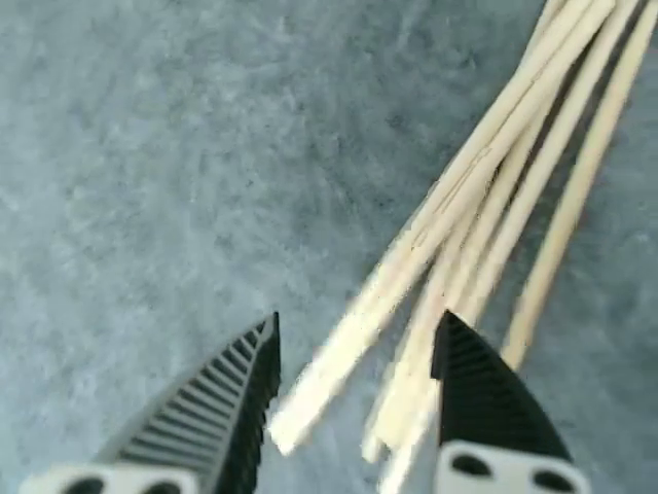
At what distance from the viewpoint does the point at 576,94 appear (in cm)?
14.3

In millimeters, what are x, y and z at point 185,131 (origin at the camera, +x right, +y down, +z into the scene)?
(-51, -43, 167)

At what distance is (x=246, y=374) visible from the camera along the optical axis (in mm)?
101

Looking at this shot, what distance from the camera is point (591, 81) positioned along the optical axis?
142 mm

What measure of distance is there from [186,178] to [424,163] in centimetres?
8.5

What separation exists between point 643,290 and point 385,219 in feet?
0.281

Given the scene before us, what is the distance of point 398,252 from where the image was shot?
0.158 meters

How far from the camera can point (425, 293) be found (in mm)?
160

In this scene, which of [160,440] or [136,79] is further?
[136,79]

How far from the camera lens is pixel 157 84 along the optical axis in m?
0.165

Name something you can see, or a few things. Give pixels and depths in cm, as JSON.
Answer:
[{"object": "chopstick", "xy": [484, 236], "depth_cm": 15.3}]

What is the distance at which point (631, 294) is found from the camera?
150 mm

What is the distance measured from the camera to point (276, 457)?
18.1 cm

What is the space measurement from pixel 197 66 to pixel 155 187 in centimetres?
4.6

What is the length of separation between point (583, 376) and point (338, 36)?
0.459 ft

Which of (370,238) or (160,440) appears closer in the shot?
(160,440)

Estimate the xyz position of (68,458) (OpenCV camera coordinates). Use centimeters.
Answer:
(-11.1, 8.8, 19.8)
